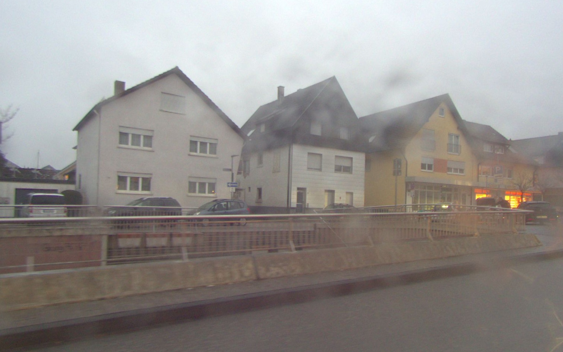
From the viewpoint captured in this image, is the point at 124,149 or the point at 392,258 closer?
the point at 392,258

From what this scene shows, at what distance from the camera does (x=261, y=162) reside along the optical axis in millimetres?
36216

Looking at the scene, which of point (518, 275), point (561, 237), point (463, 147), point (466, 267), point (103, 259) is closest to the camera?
point (518, 275)

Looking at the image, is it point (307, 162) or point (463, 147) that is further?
point (463, 147)

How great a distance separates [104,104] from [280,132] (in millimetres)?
15067

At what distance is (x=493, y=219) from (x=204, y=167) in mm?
19641

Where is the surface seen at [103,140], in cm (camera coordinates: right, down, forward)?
(-1096, -211, 2238)

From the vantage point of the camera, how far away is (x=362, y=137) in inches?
1436

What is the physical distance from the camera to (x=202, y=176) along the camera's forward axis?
86.7ft

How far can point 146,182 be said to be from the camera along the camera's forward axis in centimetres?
2430

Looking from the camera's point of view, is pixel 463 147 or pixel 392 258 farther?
pixel 463 147

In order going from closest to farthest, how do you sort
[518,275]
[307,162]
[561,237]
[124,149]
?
[518,275] → [561,237] → [124,149] → [307,162]

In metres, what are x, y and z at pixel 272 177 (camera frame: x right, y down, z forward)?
(-0.84, 0.17, 34.41)

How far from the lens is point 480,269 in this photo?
7993 mm

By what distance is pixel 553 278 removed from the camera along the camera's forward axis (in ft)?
23.6

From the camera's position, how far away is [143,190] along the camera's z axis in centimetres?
2377

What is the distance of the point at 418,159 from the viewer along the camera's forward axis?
39.0 m

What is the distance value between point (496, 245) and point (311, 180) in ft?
76.5

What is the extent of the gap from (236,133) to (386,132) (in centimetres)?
1951

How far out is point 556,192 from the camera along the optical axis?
5855 centimetres

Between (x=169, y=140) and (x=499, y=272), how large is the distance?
847 inches

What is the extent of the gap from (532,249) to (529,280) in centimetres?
348

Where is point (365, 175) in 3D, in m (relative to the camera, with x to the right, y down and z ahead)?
(9.38, -0.07, 42.16)
